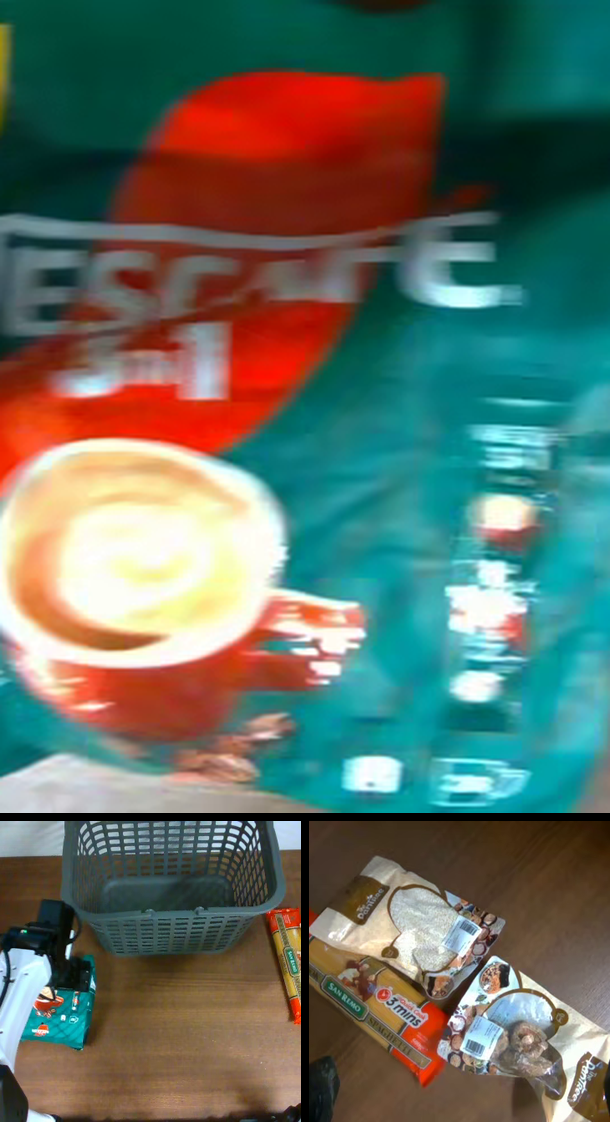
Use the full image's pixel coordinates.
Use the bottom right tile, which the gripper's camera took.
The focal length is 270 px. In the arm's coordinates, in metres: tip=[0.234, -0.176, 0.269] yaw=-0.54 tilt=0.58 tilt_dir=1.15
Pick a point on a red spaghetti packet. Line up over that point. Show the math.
Red spaghetti packet: pixel (366, 1002)
Where the gripper would land: (487, 1029)
Gap right in the image ≈ -0.159 m
Gap up in the image ≈ 0.033 m
Image right, in the arm's axes = (cos(yaw), sin(yaw)) = (cos(-0.54), sin(-0.54)) = (0.858, -0.514)
Image up, in the arm's axes = (-sin(yaw), cos(yaw)) = (0.514, 0.858)
Move = gap right × image right + gap up × image up = -0.159 × (0.858, -0.514) + 0.033 × (0.514, 0.858) = (-0.119, 0.110) m
Target = tip + move = (0.234, -0.176) + (-0.119, 0.110) = (0.115, -0.066) m
Distance to move = √((-0.119)² + 0.110²) = 0.162 m
Already lined up (within 0.02 m)? 0.162 ≥ 0.02, so no
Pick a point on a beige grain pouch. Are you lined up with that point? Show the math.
Beige grain pouch: pixel (412, 926)
Where the gripper would land: (487, 1029)
Gap right in the image ≈ -0.104 m
Gap up in the image ≈ 0.137 m
Image right, in the arm's axes = (cos(yaw), sin(yaw)) = (cos(-0.54), sin(-0.54)) = (0.858, -0.514)
Image up, in the arm's axes = (-sin(yaw), cos(yaw)) = (0.514, 0.858)
Move = gap right × image right + gap up × image up = -0.104 × (0.858, -0.514) + 0.137 × (0.514, 0.858) = (-0.019, 0.171) m
Target = tip + move = (0.234, -0.176) + (-0.019, 0.171) = (0.215, -0.005) m
Distance to move = √((-0.019)² + 0.171²) = 0.172 m
Lined up (within 0.02 m)? 0.172 ≥ 0.02, so no
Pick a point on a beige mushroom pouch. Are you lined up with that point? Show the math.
Beige mushroom pouch: pixel (516, 1033)
Where the gripper would land: (487, 1029)
Gap right in the image ≈ 0.036 m
Gap up in the image ≈ -0.005 m
Image right, in the arm's axes = (cos(yaw), sin(yaw)) = (cos(-0.54), sin(-0.54)) = (0.858, -0.514)
Image up, in the arm's axes = (-sin(yaw), cos(yaw)) = (0.514, 0.858)
Move = gap right × image right + gap up × image up = 0.036 × (0.858, -0.514) + (-0.005) × (0.514, 0.858) = (0.028, -0.023) m
Target = tip + move = (0.234, -0.176) + (0.028, -0.023) = (0.262, -0.199) m
Distance to move = √(0.028² + (-0.023)²) = 0.036 m
Lined up (within 0.02 m)? 0.036 ≥ 0.02, so no
